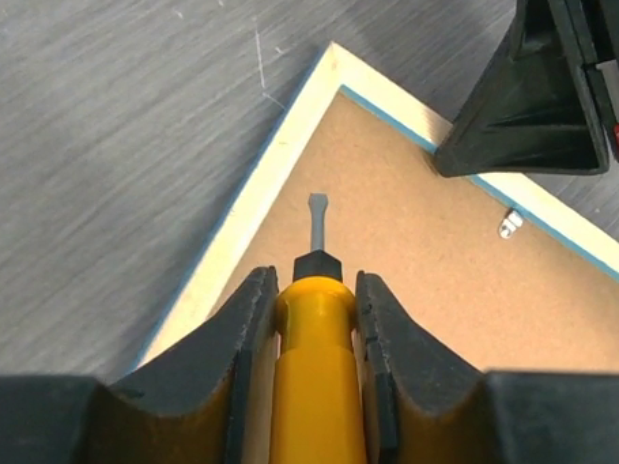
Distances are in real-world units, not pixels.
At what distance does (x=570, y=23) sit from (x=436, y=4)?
4.91 inches

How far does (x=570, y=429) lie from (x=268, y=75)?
0.878 ft

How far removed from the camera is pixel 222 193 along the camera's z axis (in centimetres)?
27.4

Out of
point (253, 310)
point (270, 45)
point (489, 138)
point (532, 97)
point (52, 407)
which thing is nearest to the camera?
point (52, 407)

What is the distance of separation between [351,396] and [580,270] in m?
0.26

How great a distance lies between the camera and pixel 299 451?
0.09 metres

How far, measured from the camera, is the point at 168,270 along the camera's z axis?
26.5 centimetres

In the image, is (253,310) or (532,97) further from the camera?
(532,97)

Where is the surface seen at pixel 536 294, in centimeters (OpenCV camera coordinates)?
(12.1, 3.3, 31.1)

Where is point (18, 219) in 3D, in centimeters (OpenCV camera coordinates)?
(-12.2, -0.5, 24.8)

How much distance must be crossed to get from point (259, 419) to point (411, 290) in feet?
0.68

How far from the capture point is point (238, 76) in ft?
0.92

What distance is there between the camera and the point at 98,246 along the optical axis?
25.7cm

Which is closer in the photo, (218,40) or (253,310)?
(253,310)

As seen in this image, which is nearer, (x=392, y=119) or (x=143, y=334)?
(x=143, y=334)

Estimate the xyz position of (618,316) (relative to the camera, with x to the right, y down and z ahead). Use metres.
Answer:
(0.173, 0.047, 0.327)

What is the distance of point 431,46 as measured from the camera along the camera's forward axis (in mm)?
311

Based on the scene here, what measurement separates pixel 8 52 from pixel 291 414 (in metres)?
0.23

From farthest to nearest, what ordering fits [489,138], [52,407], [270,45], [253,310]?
[270,45] > [489,138] > [253,310] > [52,407]

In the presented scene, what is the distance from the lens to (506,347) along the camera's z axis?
30.3 centimetres

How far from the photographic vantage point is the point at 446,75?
0.31 meters

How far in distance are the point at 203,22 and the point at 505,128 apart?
0.485ft

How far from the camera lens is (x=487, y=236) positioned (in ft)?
1.00
